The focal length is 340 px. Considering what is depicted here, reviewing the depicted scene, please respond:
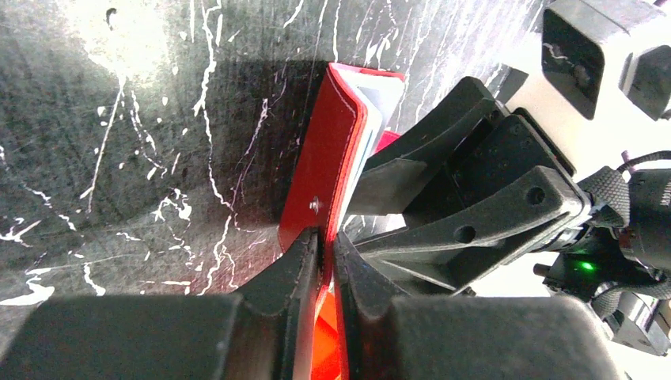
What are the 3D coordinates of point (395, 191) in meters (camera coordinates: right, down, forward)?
(0.041, -0.001, 0.212)

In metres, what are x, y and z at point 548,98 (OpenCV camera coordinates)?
(0.108, -0.047, 0.166)

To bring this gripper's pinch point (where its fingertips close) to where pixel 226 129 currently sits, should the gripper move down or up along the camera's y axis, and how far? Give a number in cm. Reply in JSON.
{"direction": "up", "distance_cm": 4.4}

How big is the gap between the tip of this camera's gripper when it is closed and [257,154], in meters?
0.05

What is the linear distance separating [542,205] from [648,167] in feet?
0.35

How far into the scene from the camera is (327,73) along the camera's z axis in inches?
6.19

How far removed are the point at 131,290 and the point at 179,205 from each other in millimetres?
44

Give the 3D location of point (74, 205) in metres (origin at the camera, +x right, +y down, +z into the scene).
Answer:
(-0.081, 0.004, 0.108)

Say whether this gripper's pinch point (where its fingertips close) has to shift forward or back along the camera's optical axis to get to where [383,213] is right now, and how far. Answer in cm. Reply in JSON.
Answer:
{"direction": "forward", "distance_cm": 7.9}

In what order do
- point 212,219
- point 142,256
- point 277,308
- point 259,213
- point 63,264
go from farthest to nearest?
point 259,213 → point 212,219 → point 142,256 → point 63,264 → point 277,308

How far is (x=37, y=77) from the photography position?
0.08 m

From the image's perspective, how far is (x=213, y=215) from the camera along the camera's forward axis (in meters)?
0.16

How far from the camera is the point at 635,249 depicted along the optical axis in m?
0.18

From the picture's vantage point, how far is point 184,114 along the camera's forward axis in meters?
0.12

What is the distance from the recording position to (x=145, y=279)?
0.15 m

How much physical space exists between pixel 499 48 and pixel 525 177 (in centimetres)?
32.3

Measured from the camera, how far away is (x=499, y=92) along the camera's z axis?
52.7 cm

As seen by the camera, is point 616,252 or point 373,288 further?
point 616,252

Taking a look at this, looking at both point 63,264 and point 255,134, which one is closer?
point 63,264

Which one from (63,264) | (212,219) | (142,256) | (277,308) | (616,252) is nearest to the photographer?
(277,308)

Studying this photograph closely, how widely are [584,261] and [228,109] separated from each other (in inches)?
10.11

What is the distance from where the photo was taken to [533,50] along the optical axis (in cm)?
56.7

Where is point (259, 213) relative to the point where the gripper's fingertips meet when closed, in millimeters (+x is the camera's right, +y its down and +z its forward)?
(-37, -6, 44)

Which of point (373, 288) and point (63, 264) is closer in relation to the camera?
point (373, 288)

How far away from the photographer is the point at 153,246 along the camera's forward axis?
14.4cm

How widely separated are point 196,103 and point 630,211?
0.731ft

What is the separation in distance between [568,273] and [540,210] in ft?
0.47
